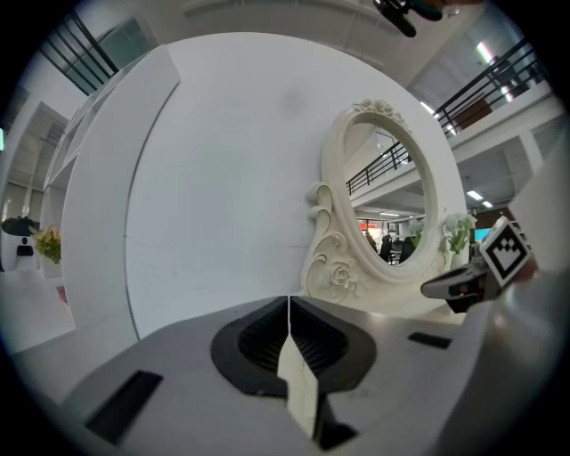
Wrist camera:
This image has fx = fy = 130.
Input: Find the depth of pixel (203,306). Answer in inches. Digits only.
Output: 12.9
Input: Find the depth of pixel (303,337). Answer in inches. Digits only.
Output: 3.1
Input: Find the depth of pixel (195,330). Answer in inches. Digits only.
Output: 1.9
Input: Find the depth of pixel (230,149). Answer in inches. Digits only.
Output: 14.8
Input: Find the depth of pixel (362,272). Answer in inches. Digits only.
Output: 12.8
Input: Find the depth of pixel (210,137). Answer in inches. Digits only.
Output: 14.7
